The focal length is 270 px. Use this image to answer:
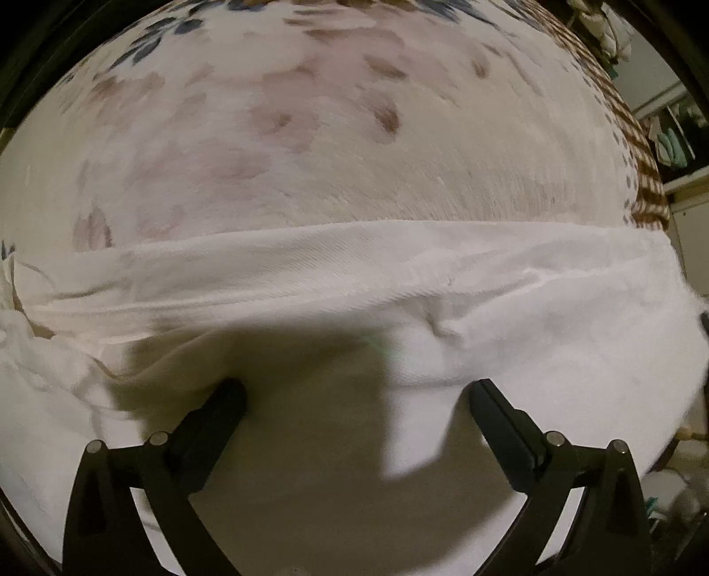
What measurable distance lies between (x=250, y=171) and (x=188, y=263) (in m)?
0.039

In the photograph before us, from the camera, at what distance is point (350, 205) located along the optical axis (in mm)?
86

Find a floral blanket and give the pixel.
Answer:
[309,132]

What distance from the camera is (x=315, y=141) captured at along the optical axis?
0.281 ft

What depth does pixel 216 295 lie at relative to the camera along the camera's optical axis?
3.31 inches

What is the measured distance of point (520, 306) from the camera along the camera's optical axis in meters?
0.097

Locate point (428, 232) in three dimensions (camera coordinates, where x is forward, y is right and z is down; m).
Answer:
(0.091, 0.024, -0.024)

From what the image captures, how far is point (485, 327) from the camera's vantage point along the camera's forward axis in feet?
0.316

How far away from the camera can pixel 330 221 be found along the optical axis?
0.282 ft

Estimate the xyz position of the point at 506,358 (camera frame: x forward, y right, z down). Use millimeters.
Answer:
(101, 63, 24)

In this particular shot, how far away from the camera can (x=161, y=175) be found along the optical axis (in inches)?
2.97

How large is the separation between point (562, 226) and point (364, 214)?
10.1cm

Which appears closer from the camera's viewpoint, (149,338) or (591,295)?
(149,338)

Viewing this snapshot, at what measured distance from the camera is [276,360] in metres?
0.089

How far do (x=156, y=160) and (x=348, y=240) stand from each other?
8.7 cm

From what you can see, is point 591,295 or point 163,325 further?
point 591,295

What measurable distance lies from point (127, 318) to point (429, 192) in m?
0.125
